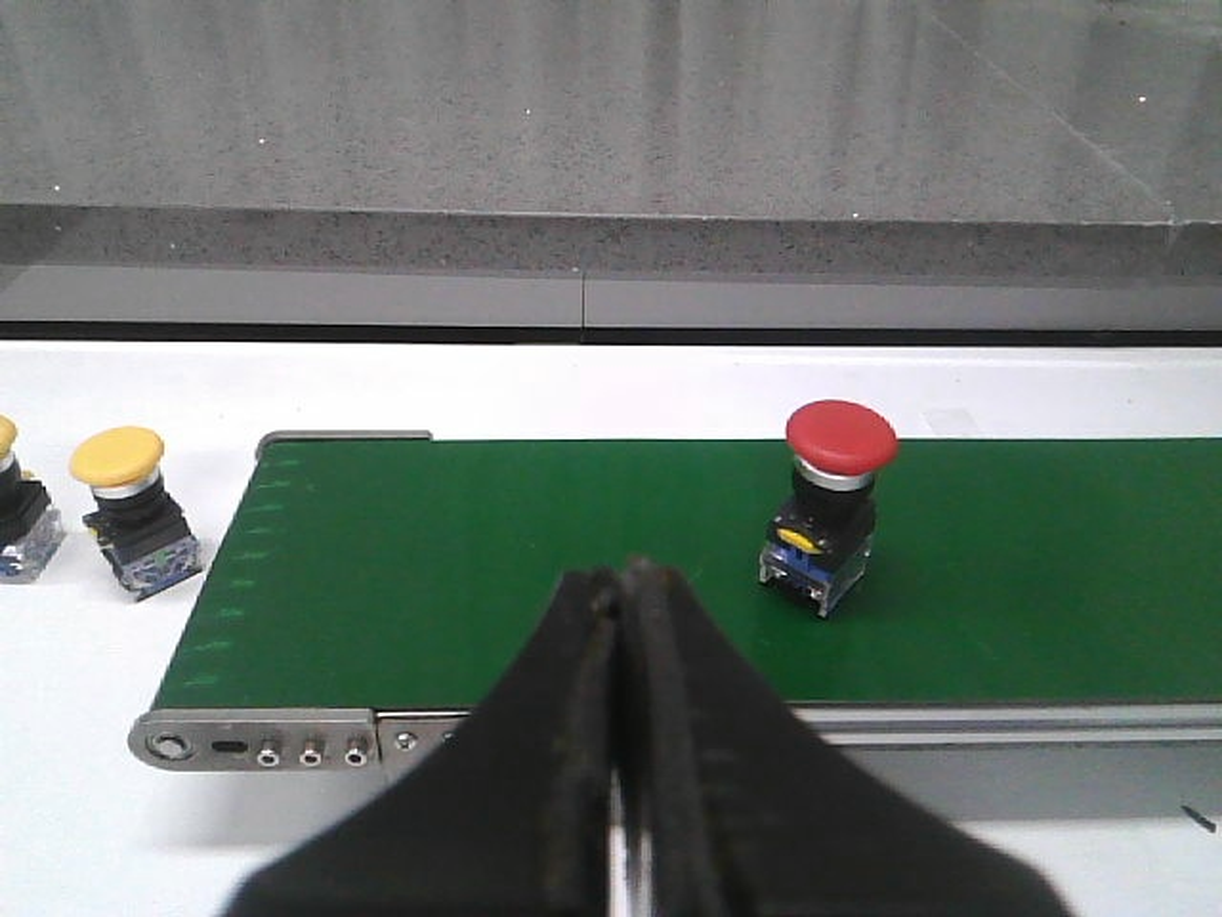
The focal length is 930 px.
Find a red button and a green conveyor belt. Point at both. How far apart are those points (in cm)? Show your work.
Red button: pixel (842, 438), depth ≈ 33.1 cm
Green conveyor belt: pixel (384, 574), depth ≈ 37.0 cm
Offset across the image ≈ 18.0 cm
Depth offset = 37.0 - 33.1 = 3.9 cm
Straight-line distance = √(offset across the image² + depth offset²) = √(18.0² + 3.9²) = 18.4 cm
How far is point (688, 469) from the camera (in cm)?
42.9
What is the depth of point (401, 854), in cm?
6.2
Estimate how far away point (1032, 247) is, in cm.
60.0
